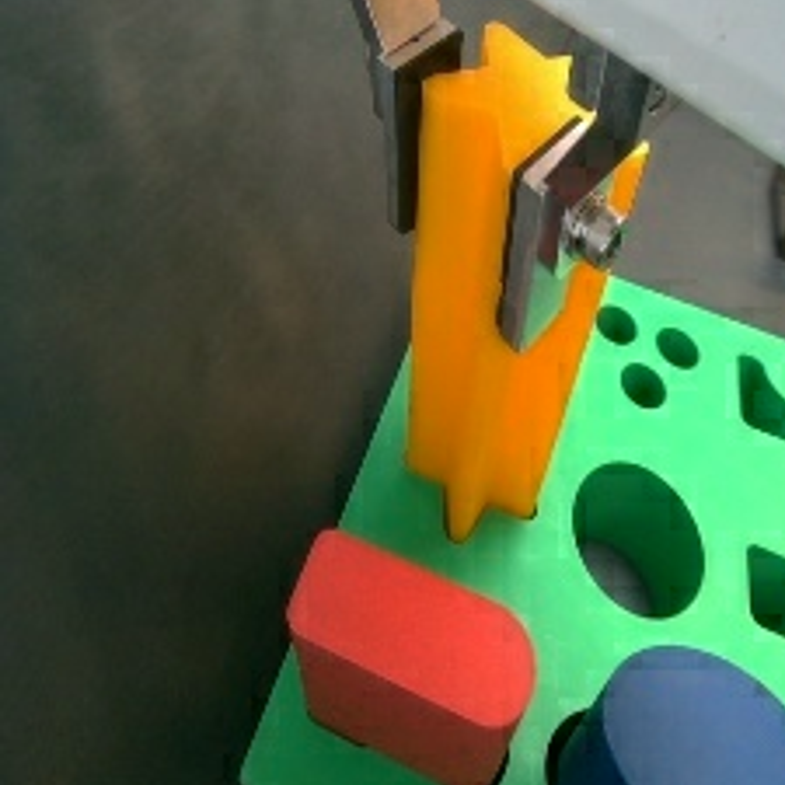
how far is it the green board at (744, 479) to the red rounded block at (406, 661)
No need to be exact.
Roughly 18 centimeters.
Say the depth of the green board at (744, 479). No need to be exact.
24 centimeters from the camera.
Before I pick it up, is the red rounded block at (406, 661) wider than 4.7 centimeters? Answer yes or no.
Yes.
